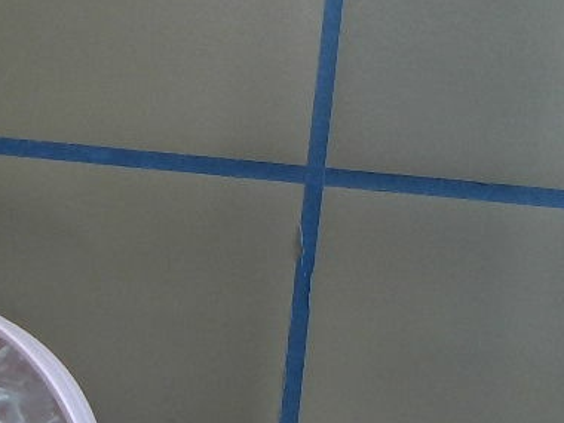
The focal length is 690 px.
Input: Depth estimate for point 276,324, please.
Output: 37.2 cm
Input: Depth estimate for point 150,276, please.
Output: 37.9 cm
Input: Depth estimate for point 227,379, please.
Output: 37.1 cm
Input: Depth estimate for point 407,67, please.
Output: 37.9 cm
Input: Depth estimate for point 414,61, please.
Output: 37.9 cm
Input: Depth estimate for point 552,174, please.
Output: 36.8 cm
